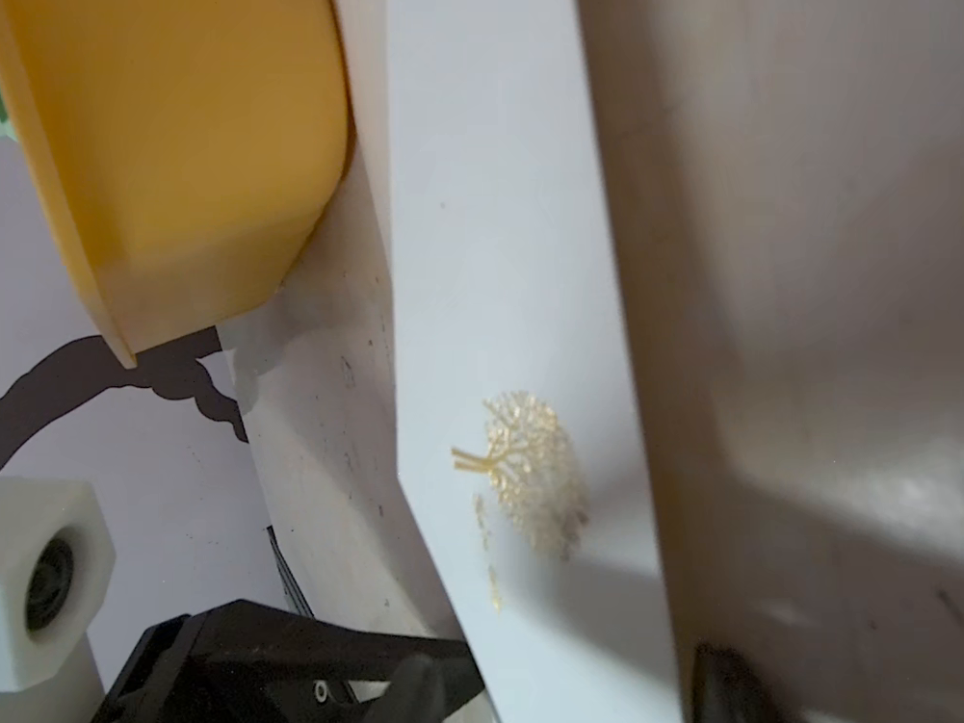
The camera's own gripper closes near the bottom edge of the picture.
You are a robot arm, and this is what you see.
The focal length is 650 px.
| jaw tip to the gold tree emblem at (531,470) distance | 3.7cm |
